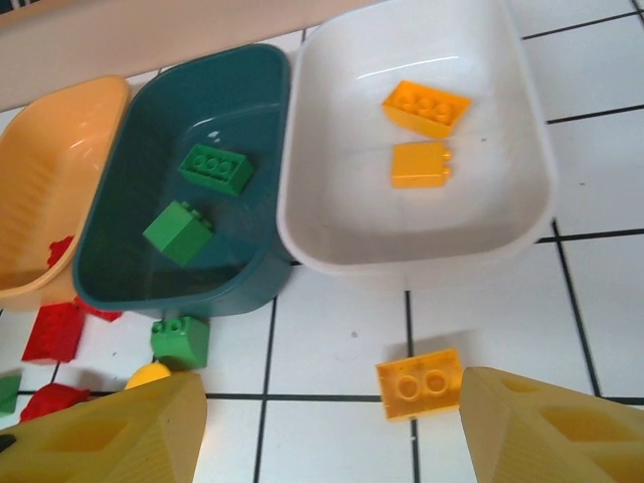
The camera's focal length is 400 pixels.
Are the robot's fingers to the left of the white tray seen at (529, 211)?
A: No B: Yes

B

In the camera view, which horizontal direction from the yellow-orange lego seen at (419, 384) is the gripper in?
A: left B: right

A

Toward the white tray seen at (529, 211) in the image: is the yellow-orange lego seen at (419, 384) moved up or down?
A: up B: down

A

